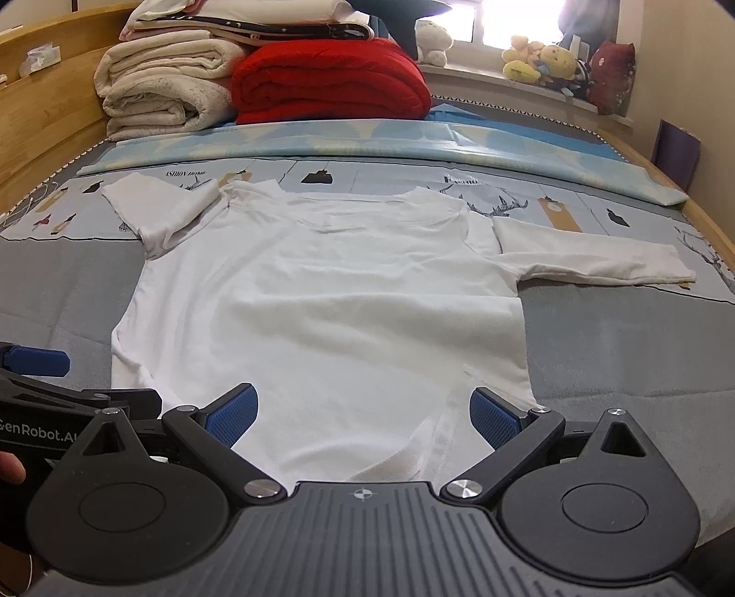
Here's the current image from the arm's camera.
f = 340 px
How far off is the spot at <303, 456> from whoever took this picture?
23.6 cm
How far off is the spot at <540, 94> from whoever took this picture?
108.3 cm
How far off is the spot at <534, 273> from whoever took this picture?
38.6 cm
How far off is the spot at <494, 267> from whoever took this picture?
38.9 cm
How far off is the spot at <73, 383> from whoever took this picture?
26.4 cm
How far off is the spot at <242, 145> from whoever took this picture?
73.2 cm
